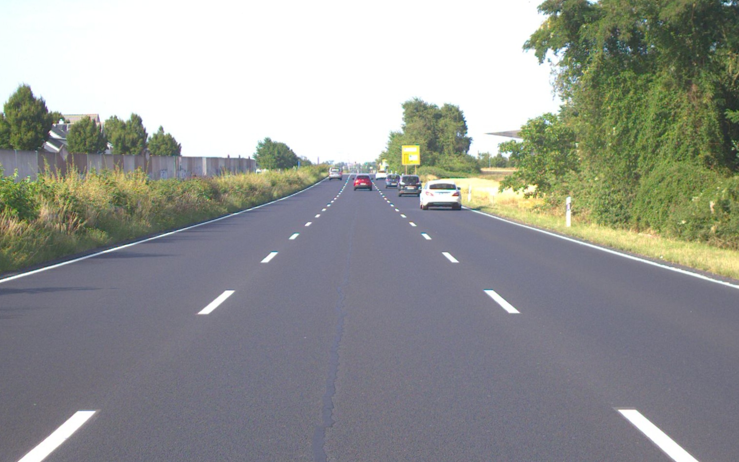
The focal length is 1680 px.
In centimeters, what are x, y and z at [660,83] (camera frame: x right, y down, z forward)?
(946, -477, 5445)

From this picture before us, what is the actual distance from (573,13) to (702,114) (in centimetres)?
525

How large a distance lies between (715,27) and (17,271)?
31546 millimetres

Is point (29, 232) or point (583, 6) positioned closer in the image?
point (29, 232)

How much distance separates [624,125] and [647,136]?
0.82m

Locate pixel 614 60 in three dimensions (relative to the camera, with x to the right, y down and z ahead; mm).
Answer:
(7946, -5477, 54332)

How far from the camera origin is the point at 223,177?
247 ft

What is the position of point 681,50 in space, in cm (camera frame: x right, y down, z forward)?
(1000, -576, 5364)

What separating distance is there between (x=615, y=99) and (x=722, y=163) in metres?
4.00

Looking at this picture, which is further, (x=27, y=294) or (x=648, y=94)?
(x=648, y=94)

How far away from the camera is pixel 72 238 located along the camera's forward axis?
1370 inches

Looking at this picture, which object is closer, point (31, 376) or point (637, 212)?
point (31, 376)

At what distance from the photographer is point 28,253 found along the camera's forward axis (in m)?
28.4

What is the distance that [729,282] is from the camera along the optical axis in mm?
25297

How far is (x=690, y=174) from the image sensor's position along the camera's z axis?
5224 centimetres

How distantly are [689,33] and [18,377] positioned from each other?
4375 centimetres

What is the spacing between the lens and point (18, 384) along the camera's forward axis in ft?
41.1

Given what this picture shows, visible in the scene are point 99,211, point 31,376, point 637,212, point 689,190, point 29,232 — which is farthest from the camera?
point 637,212

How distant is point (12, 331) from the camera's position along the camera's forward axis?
1671 cm

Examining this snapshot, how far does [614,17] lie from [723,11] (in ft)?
12.1

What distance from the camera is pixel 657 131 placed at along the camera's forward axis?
178 ft

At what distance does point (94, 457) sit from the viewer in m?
9.25

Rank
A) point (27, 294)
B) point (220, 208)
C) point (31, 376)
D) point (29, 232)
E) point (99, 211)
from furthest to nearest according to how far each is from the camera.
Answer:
1. point (220, 208)
2. point (99, 211)
3. point (29, 232)
4. point (27, 294)
5. point (31, 376)
